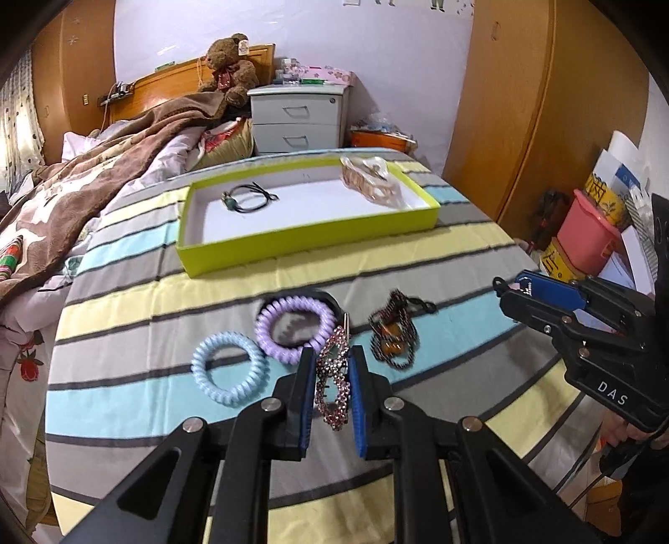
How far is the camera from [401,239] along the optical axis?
0.267m

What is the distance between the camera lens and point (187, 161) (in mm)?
682

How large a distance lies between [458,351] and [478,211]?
0.832 ft

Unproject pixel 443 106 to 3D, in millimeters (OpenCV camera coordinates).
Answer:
(637, -1025, 1079)

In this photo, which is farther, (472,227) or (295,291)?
(472,227)

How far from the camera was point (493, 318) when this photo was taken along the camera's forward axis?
204mm

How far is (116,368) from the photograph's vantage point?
14.8 cm

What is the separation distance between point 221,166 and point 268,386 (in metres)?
0.389

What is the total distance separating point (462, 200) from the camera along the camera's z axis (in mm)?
350

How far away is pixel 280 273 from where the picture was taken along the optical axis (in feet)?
0.738

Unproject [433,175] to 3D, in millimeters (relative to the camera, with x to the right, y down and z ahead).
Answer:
(183, -201, 402)

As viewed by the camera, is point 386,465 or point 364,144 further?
point 364,144

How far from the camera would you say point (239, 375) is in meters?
0.162

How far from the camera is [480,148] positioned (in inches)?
32.36

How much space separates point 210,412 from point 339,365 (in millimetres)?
96

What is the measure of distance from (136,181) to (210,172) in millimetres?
324

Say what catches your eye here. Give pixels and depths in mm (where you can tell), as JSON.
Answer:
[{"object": "striped blanket", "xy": [439, 251], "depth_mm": 260}, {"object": "dark beaded bracelet", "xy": [393, 335]}, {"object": "lime green tray", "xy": [292, 239], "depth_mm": 225}, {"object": "pink rhinestone hair clip", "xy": [332, 377], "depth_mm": 121}, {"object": "grey nightstand", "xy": [298, 117], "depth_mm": 888}, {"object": "teddy bear", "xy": [227, 67]}]

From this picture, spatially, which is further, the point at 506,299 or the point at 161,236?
the point at 161,236
